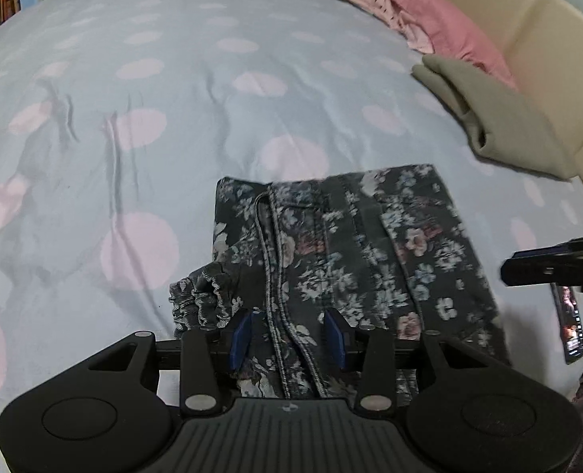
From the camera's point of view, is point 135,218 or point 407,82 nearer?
point 135,218

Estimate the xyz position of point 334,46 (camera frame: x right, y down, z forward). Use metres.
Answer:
(0.075, -0.348, 0.465)

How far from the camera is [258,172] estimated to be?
23.6cm

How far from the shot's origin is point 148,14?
41.6 cm

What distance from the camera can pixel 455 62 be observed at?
45.1 cm

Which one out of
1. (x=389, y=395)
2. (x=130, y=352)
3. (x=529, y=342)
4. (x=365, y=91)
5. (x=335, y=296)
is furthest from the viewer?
(x=365, y=91)

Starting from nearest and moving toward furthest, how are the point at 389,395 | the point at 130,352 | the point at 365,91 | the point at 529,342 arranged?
the point at 389,395 < the point at 130,352 < the point at 529,342 < the point at 365,91

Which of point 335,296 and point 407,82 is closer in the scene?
point 335,296

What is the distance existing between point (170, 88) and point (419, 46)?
2.329 ft

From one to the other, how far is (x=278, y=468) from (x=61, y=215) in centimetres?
23.8

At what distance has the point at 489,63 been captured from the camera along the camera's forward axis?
61.6 centimetres

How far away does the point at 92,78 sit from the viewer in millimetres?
265

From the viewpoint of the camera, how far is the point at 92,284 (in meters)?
0.166

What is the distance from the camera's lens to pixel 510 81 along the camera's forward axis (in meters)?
0.675

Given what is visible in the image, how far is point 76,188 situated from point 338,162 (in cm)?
23.1

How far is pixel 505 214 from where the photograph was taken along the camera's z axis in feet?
1.072

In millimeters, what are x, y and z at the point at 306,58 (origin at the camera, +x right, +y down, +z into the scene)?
(21, -266, 394)

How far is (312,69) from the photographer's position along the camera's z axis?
375mm

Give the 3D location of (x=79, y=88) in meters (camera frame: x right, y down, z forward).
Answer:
(-0.245, -0.174, 0.251)

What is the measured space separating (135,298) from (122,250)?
0.121ft

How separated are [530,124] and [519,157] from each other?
0.152m

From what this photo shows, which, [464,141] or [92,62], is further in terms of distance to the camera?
[464,141]

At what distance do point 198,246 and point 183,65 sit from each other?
9.92 inches
